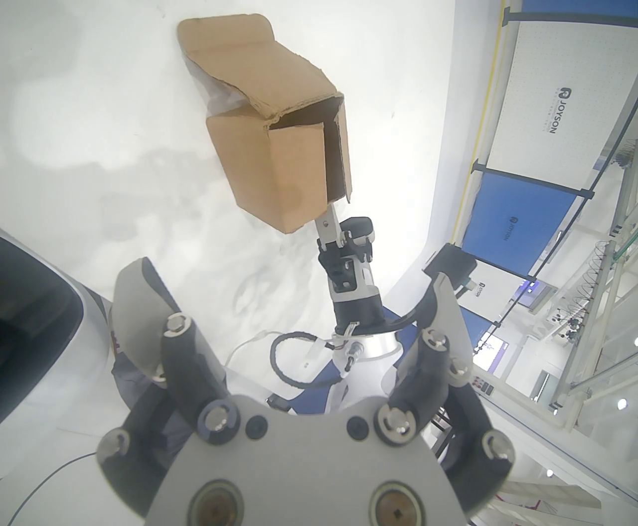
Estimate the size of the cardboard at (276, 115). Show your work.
Physical size ≈ 16.7 cm
Opposite edges: (244, 15), (310, 220)
Apparent size = √((310 − 244)² + (220 − 15)²) = 215 px
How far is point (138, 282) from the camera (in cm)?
8.9
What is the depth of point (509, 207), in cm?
278.3
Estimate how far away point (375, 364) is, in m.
0.251
